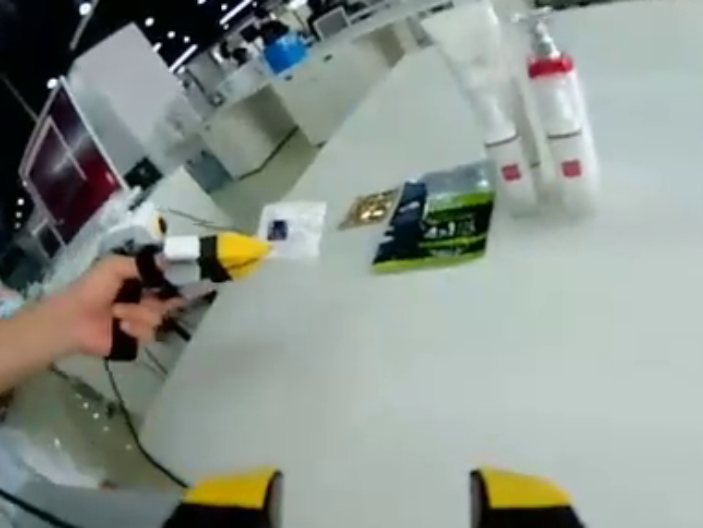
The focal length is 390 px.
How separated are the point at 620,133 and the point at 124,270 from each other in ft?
1.69

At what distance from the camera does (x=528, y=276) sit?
274 mm

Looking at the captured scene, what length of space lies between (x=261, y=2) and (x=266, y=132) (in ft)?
8.03

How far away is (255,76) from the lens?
10.569ft

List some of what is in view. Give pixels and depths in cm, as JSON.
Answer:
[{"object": "white tube", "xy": [500, 119], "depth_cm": 26.4}, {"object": "white pump bottle", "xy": [563, 109], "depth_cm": 23.0}, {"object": "white card", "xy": [292, 226], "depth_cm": 34.7}, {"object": "small gold packet", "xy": [369, 209], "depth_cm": 46.7}]

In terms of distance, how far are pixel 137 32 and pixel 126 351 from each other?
5.22m

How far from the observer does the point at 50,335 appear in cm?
26.7

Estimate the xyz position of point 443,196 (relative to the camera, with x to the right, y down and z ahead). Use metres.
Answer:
(0.097, -0.073, 0.400)

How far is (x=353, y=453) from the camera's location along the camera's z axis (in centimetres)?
24.7

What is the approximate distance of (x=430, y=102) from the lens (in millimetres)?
635

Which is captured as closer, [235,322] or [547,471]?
[547,471]

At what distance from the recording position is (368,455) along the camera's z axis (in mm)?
241

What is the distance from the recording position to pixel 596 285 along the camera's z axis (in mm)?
234

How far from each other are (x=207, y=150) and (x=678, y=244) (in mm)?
4578

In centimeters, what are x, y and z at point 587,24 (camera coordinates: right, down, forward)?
(49.8, -54.1, 60.7)

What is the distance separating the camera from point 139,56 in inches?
148.60

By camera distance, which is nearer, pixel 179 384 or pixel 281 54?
pixel 179 384

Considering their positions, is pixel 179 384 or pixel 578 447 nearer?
pixel 578 447
